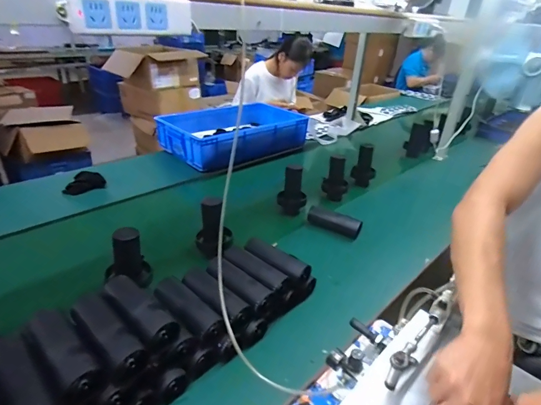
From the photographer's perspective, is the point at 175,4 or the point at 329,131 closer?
the point at 175,4

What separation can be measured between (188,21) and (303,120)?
123.9cm

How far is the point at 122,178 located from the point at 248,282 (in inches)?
33.07

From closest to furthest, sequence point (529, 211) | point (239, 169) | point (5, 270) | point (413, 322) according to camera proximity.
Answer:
point (413, 322) → point (529, 211) → point (5, 270) → point (239, 169)

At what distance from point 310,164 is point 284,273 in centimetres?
115.3

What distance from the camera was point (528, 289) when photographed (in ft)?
2.344

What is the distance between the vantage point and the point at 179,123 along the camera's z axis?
1669 millimetres

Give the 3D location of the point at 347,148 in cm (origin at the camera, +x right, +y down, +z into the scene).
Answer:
(46.3, -32.2, 205.2)

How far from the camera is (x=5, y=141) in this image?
2044mm

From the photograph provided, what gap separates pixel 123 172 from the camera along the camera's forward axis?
1.308m

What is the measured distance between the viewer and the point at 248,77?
1985 millimetres

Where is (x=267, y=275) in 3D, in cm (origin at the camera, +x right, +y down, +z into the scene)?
(-0.6, 15.5, 72.2)

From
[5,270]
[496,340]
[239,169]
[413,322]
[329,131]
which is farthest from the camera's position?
[329,131]

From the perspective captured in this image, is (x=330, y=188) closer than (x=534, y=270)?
No

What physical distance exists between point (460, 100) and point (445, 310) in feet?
4.604

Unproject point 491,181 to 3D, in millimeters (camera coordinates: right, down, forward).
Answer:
(369, -36, 569)

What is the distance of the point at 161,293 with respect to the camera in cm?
67.4

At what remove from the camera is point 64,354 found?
1.562 ft

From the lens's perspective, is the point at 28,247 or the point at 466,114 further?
the point at 466,114

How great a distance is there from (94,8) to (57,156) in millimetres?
2339

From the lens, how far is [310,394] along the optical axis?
61.6cm

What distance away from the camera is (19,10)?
0.717 metres

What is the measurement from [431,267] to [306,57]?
153.4 cm
